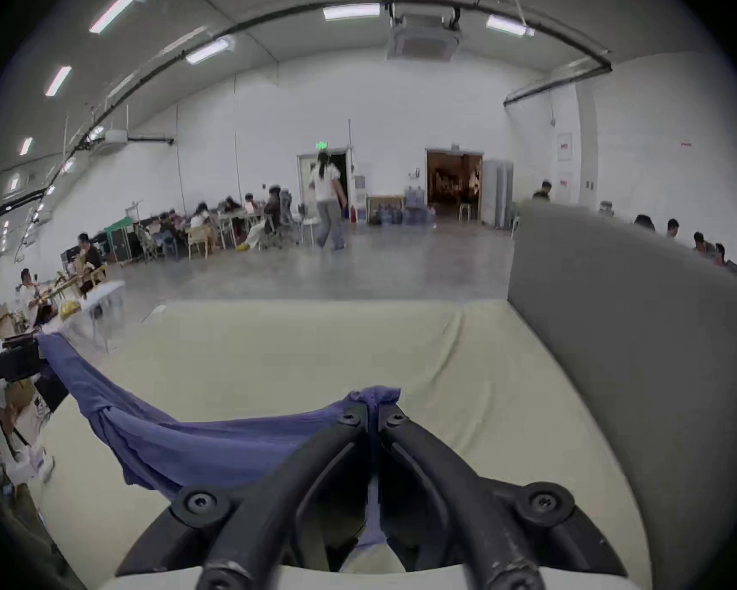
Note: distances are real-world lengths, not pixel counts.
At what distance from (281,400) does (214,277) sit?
3.09 metres

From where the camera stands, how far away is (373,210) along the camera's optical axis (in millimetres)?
5861

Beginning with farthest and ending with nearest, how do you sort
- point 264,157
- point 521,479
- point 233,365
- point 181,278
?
point 264,157 → point 181,278 → point 233,365 → point 521,479

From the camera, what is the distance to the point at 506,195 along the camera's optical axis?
498.1 cm

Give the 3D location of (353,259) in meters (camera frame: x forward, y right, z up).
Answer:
(3.230, -0.198, 0.473)

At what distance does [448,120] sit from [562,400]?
22.558ft

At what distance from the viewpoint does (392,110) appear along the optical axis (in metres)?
5.10

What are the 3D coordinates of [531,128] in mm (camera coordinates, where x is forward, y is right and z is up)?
(4736, 4558, 4734)

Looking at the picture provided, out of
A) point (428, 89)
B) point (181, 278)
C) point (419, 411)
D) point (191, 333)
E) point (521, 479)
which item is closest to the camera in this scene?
point (521, 479)

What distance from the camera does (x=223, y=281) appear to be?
2.79 meters

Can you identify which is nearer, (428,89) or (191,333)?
(191,333)

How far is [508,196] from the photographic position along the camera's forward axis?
499.6 cm

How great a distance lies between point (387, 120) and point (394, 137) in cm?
49.6

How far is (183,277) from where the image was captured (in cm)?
303.0

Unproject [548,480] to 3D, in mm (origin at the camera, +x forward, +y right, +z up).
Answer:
(299, 363, -372)

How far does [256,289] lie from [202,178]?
6470mm

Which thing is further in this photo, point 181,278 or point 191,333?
point 181,278

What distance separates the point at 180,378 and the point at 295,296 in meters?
1.81

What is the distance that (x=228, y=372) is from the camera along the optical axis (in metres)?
0.64

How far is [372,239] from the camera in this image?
4065 millimetres

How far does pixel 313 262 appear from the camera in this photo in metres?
3.20

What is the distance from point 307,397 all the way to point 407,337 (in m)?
0.37
